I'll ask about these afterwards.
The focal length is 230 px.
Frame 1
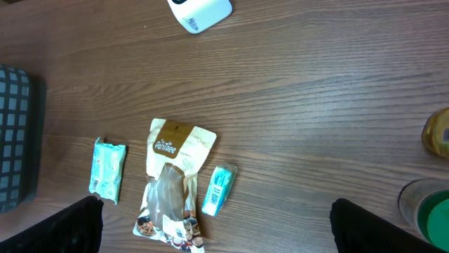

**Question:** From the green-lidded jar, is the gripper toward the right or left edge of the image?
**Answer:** Left.

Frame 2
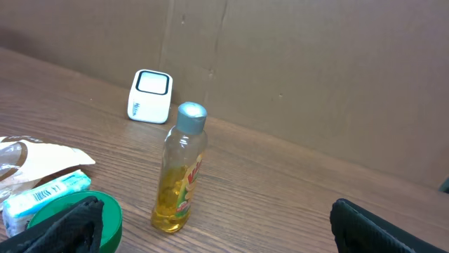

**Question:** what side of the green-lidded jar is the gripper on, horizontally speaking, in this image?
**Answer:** Right.

